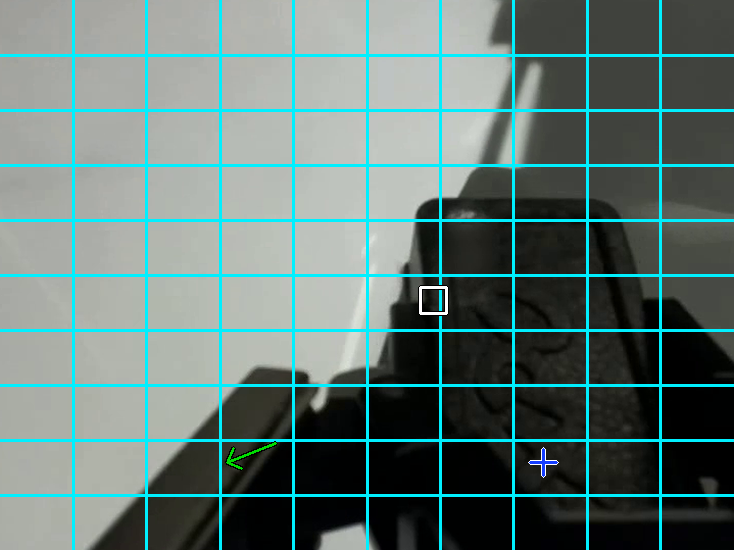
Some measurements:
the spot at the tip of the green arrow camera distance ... 0.103 m.
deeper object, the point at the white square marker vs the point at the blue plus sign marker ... The point at the white square marker.
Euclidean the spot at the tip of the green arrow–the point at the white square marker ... 0.067 m.
